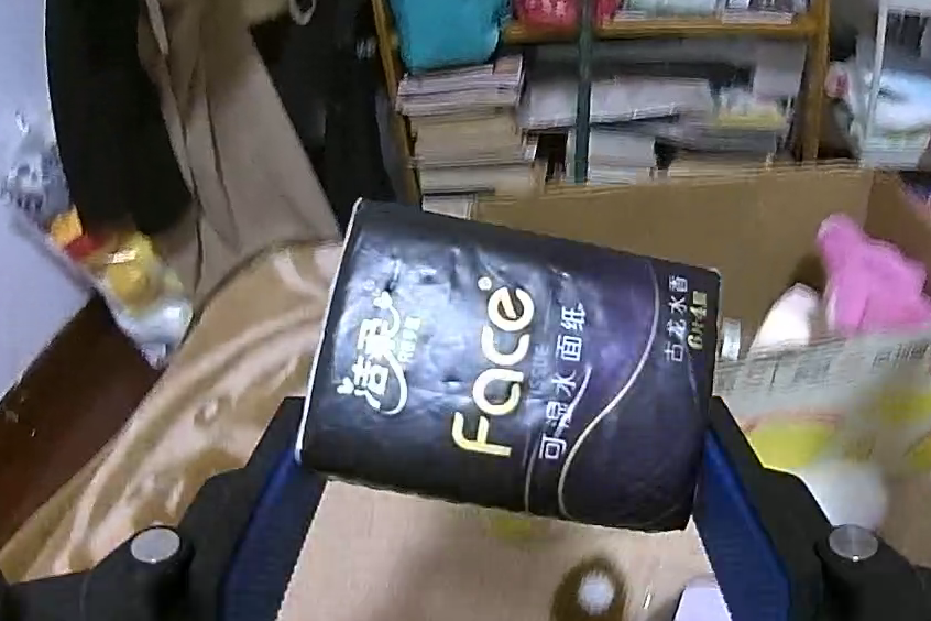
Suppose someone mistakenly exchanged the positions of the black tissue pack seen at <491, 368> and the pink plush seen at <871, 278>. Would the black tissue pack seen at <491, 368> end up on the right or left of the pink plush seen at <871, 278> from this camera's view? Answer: right
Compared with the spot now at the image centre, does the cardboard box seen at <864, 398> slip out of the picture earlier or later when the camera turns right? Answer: later
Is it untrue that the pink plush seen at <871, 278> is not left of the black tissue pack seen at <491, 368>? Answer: no
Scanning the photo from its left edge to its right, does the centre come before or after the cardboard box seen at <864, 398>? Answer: before
